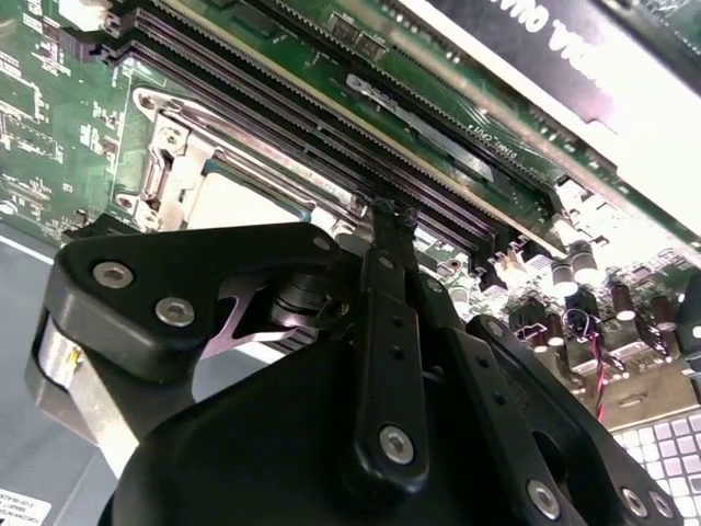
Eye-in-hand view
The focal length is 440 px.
So how far is the spot at [523, 254] from the point near [165, 153]? Use a full sentence.
distance from the spot at [523, 254] to the point near [165, 153] is roughly 129 mm

delta depth the spot at [263, 160] vs the spot at [119, 38]? Use a full sentence.
The spot at [263, 160] sits deeper in the scene than the spot at [119, 38], by 30 mm.

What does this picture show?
A black robotic gripper is reaching toward a green computer motherboard with memory slots, a processor socket and other electronic parts.

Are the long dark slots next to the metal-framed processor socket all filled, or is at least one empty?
at least one is empty

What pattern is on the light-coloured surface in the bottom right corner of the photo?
a grid of small squares

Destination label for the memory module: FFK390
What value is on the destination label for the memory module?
The destination label for the memory module reads FFK390.

is the camera less than 49 mm away from the spot at [306, 387]
True or false?
False

